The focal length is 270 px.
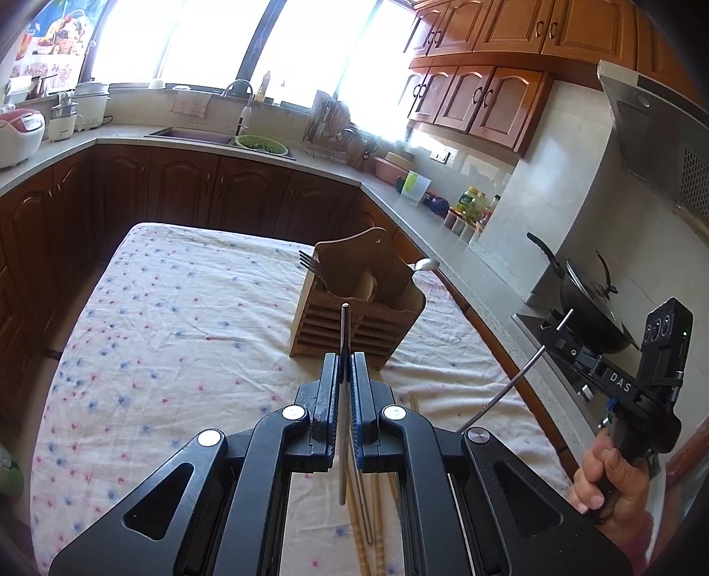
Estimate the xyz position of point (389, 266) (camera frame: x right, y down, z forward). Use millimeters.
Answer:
(67, -34, 374)

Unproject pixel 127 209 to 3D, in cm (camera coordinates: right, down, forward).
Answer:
(-110.8, -42.3, 105.4)

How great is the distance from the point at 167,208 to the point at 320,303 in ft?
4.14

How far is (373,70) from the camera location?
1.56m

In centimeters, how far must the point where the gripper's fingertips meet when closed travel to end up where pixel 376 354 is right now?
27.0

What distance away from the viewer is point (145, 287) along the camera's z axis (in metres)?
0.35

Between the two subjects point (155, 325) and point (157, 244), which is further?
point (157, 244)

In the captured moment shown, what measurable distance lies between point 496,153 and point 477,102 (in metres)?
0.28

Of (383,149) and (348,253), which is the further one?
(383,149)

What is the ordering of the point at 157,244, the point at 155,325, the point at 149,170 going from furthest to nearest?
1. the point at 149,170
2. the point at 157,244
3. the point at 155,325

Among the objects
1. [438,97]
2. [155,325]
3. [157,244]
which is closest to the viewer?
[155,325]

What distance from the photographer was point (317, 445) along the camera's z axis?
66mm

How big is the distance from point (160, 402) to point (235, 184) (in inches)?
46.99

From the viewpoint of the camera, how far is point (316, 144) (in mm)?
1517

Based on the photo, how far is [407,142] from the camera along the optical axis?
1.92 metres

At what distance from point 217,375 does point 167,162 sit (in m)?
1.21

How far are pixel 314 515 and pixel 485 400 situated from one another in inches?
14.34

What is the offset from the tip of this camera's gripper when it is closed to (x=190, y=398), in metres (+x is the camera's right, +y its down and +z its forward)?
(-0.169, 0.086, 0.127)

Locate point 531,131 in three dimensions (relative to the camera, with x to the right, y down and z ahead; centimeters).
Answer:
(74.8, -62.6, 74.4)

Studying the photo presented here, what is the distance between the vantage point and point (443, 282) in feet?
2.58

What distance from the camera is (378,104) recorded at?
173.2 centimetres

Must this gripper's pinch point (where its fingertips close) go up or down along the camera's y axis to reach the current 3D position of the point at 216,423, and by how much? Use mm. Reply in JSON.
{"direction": "down", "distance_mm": 109}

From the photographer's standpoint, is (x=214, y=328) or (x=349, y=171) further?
(x=349, y=171)

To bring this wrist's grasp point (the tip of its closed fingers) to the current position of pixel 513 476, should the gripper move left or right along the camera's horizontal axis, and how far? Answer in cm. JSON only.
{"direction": "right", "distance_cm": 4.2}

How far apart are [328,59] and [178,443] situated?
7.185ft

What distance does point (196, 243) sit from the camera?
495 millimetres

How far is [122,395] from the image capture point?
0.704 ft
